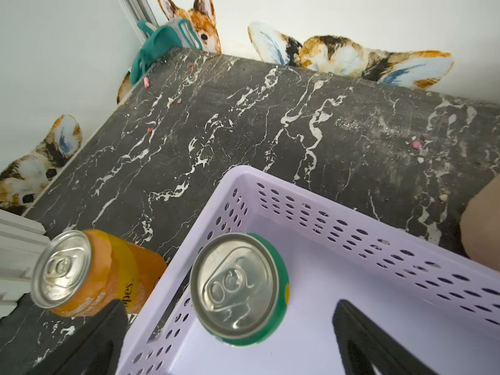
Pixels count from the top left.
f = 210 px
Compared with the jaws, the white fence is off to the left.
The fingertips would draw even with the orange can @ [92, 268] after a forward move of 5.2 centimetres.
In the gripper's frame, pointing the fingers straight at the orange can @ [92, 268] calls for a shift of 10.4 centimetres to the left and 3.1 centimetres down.
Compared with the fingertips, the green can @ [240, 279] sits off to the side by 0.5 centimetres to the right.
